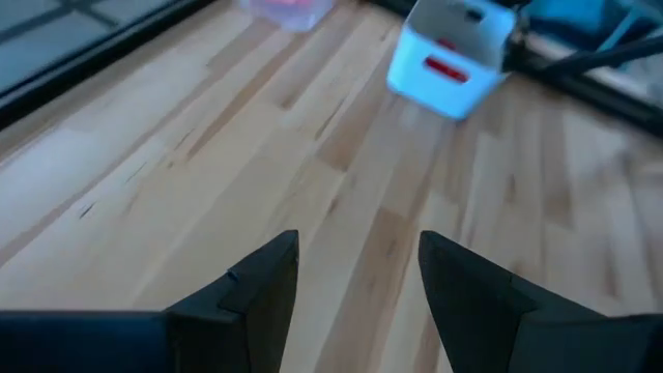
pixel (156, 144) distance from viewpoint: 30.9 centimetres
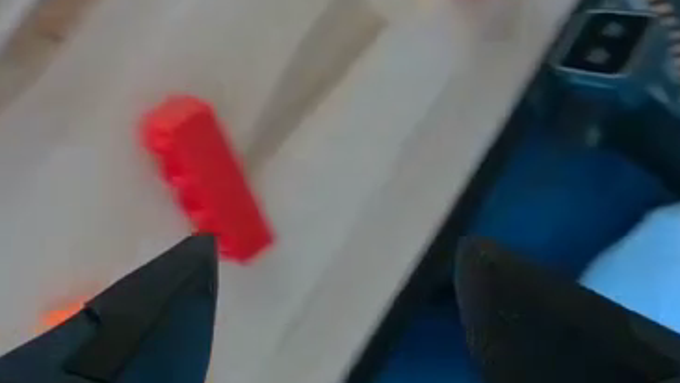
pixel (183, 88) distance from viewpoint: 23.9 centimetres
